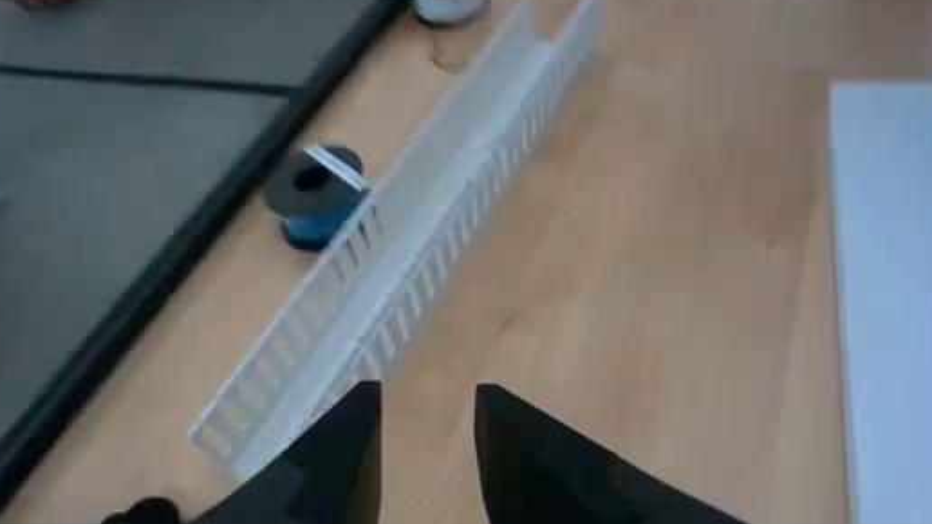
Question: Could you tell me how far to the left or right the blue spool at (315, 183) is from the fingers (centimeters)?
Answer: Left by 5.5 centimeters

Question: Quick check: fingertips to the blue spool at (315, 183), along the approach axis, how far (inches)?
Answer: 11.7 inches

